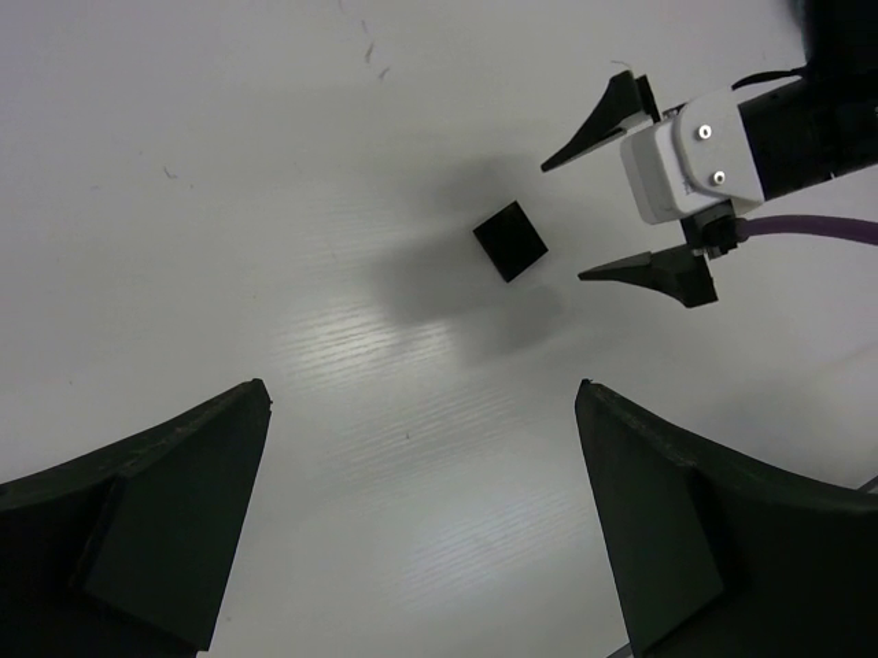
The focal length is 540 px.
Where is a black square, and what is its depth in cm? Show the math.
Location: (513, 246)
Edge pixels: (494, 215), (529, 268)
Span in the image = √((529 − 494)² + (268 − 215)²) = 64 px
Actual span ≈ 4.9 cm
Depth = focal length × actual span ÷ span in the image = 540 × 4.9 ÷ 64 = 41.3 cm
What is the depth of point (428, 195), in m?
0.39
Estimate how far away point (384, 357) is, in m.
0.36
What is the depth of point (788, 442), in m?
0.52
